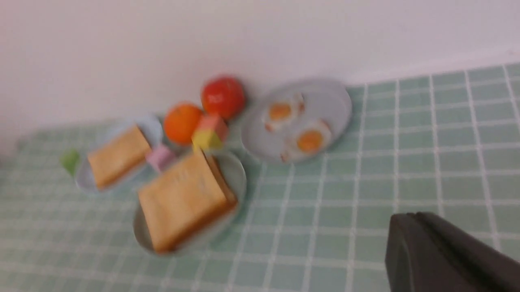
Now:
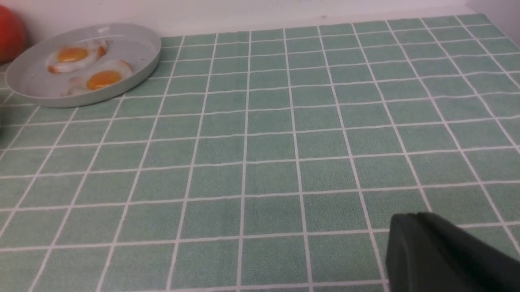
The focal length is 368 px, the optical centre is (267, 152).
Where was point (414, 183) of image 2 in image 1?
out of view
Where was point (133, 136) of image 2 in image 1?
[341, 196]
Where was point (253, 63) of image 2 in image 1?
[438, 114]
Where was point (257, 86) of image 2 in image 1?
[445, 144]
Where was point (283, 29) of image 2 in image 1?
[465, 71]
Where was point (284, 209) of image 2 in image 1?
hidden
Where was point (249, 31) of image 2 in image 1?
[429, 75]
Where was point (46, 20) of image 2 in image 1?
[256, 83]
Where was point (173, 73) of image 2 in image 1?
[363, 129]
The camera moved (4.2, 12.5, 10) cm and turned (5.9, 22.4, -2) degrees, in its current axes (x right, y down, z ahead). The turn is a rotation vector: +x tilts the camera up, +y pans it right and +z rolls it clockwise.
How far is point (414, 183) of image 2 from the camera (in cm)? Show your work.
In image 1: out of view, so can't triangulate
Depth ≈ 30.8 cm
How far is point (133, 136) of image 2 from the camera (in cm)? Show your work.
In image 1: (341, 196)
Lens distortion: small
Corrected for the turn = (341, 196) rotated by (-5.9, -22.4, 2) degrees = (193, 236)
Disparity in y = 236 - 136 = 100 px
Pixels from centre = 236 - 152 = 84 px
Depth = (focal length · move down - pixels from centre · move ahead) / disparity = (368 · 12.5 - 84 · 10) / 100 = (4600 - 840) / 100 = 3760 / 100 = 37.6 cm
